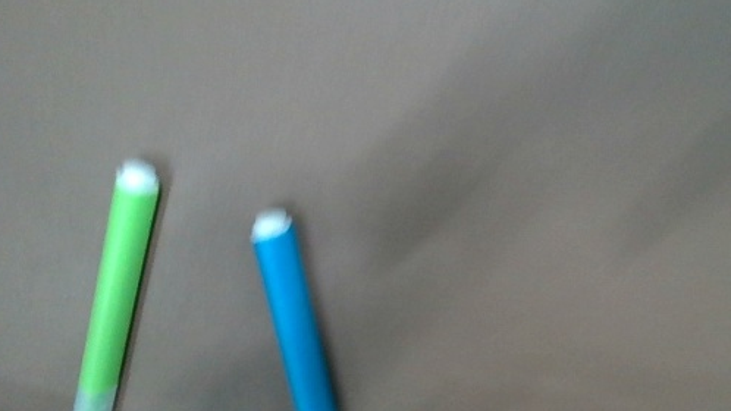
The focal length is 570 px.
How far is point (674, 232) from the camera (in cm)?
22.5
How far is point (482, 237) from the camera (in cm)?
22.5
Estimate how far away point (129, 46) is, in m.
0.204
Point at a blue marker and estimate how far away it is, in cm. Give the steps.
Location: (273, 229)
Edges: (284, 361), (323, 351)
Size in pixels = √((323 − 284)² + (361 − 351)²) = 40 px
Real size ≈ 1.6 cm
Depth = focal length × real size / size in pixels = 570 × 1.6 / 40 = 22.8 cm
